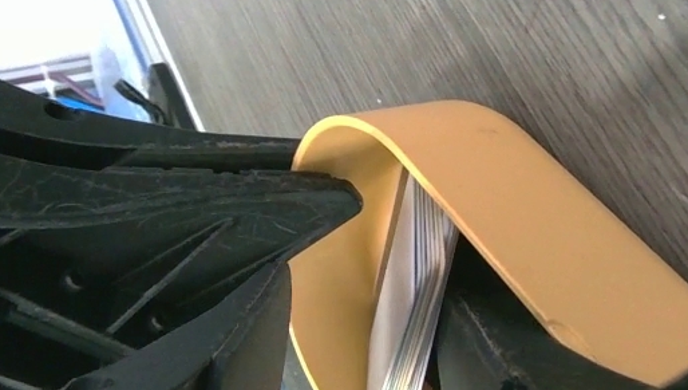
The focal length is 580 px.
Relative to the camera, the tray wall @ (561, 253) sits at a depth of 0.107 m.
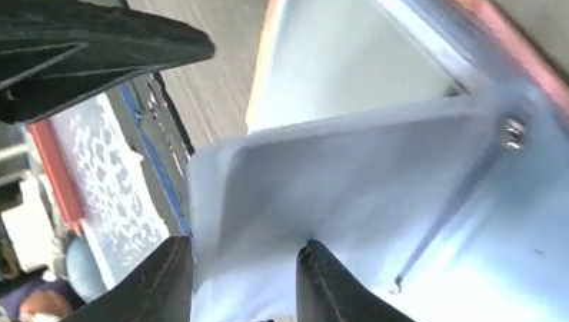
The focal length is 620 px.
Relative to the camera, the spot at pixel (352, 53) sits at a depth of 0.162 m.
